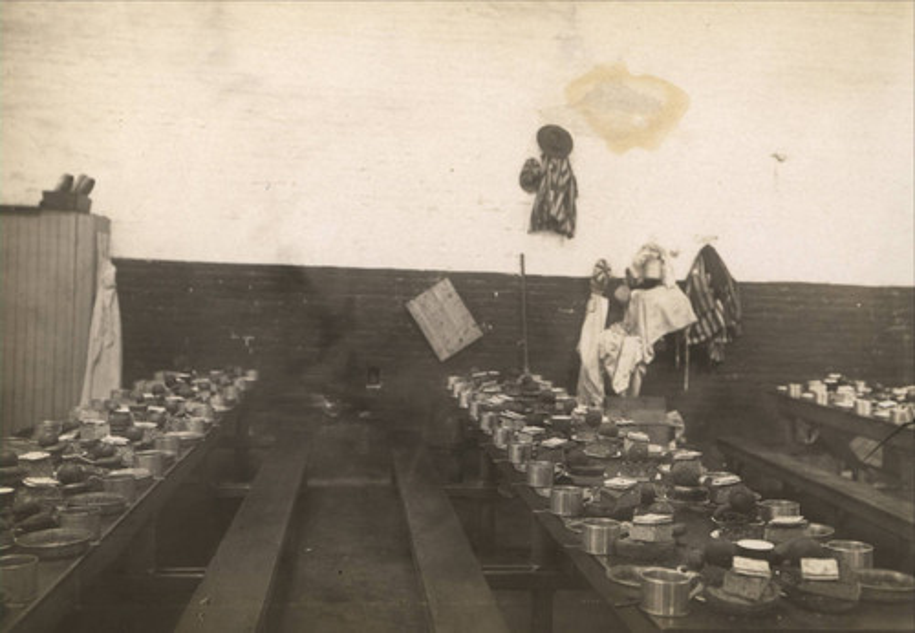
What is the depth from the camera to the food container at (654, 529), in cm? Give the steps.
Edge pixels: (629, 527), (673, 527)
Physical span across the line of sight ≈ 13.9 cm
Apparent span = 673 − 629 = 44 px
Focal length ≈ 920 px
Distance from the camera = focal length × physical span / apparent span = 920 × 13.9 / 44 = 290.6 cm
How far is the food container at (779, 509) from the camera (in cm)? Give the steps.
Edge pixels: (757, 512), (800, 505)
Physical span across the line of sight ≈ 15.0 cm
Apparent span = √((800 − 757)² + (512 − 505)²) = 44 px
Distance from the camera = focal length × physical span / apparent span = 920 × 15.0 / 44 = 313.6 cm
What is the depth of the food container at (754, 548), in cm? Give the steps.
Edge pixels: (734, 545), (774, 551)
Physical span across the line of sight ≈ 11.4 cm
Apparent span = √((774 − 734)² + (551 − 545)²) = 40 px
Distance from the camera = focal length × physical span / apparent span = 920 × 11.4 / 40 = 262.2 cm
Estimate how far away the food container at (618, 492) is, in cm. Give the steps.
Edge pixels: (599, 495), (641, 495)
Physical span across the line of sight ≈ 15.2 cm
Apparent span = 641 − 599 = 42 px
Distance from the camera = focal length × physical span / apparent span = 920 × 15.2 / 42 = 333.0 cm
